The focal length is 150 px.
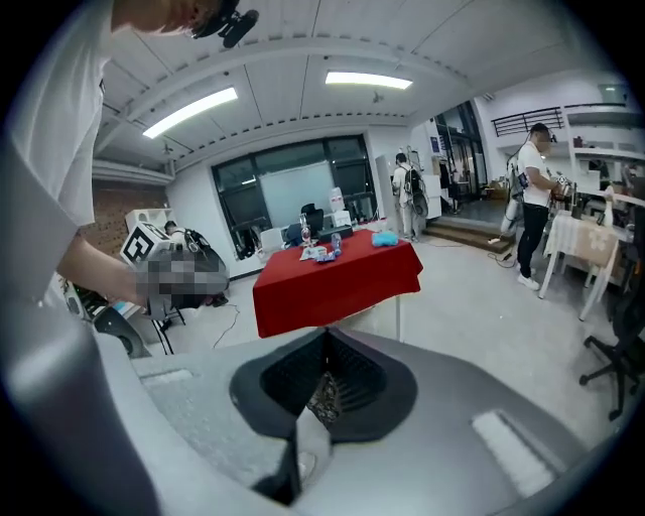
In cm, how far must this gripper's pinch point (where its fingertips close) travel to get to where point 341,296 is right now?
64.2

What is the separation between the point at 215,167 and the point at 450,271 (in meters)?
4.832

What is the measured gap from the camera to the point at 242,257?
3.309m

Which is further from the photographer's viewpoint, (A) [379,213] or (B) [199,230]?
(A) [379,213]

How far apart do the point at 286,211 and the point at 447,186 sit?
434.2 centimetres

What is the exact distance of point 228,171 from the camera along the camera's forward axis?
9.503 feet

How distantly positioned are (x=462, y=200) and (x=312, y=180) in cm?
460.0

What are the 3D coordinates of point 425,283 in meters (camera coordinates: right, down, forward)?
(1.175, 0.339, 1.562)

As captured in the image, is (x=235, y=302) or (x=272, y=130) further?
(x=272, y=130)

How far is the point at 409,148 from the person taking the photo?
2.779m

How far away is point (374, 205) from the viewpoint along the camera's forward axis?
368.4 centimetres

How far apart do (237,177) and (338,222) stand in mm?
2500

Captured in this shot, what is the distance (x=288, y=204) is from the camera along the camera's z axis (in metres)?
3.322

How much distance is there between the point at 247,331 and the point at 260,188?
2.892 metres

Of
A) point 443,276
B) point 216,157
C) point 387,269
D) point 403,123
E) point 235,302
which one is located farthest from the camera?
point 403,123

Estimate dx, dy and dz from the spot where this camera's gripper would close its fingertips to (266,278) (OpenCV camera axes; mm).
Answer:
(-283, 68, 625)

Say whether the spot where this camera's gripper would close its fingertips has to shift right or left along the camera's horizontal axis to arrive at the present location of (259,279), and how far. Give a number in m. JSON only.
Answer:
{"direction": "left", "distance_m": 0.325}

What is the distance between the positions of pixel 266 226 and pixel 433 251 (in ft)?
11.163

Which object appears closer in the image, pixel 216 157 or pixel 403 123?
pixel 216 157

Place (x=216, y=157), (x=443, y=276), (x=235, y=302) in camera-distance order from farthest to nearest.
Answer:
1. (x=216, y=157)
2. (x=235, y=302)
3. (x=443, y=276)

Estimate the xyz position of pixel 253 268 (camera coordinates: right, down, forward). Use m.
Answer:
(-1.607, 0.321, 3.264)

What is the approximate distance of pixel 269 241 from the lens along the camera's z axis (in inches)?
119.44

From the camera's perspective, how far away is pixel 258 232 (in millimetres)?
3357

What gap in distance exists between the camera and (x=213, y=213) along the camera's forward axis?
2.793 m

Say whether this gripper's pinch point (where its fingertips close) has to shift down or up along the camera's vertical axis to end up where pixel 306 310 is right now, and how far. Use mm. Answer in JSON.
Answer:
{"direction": "down", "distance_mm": 221}

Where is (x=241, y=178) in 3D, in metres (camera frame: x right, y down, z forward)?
(-1.874, -1.709, 2.991)

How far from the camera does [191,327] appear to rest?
1694 mm
